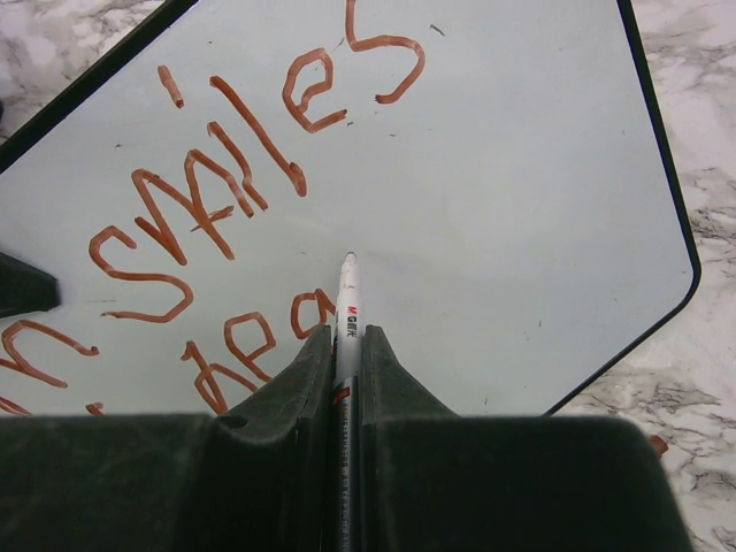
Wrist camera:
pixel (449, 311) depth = 0.226 m
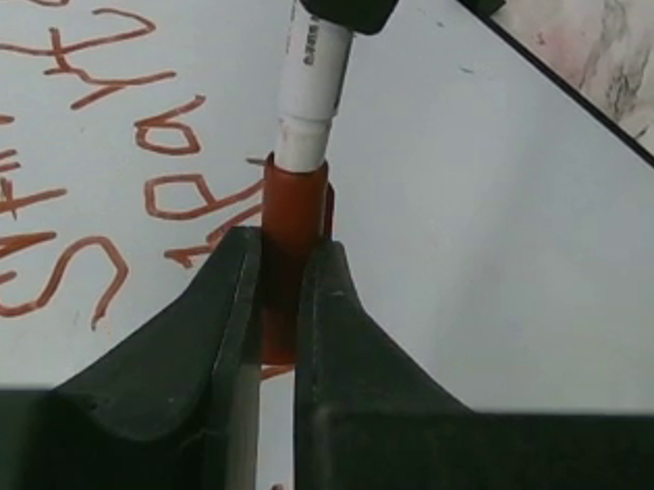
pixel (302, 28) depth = 0.118 m
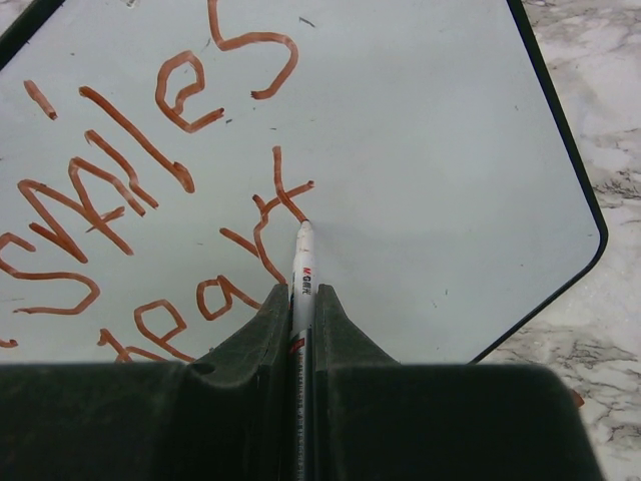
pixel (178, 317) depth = 0.184 m
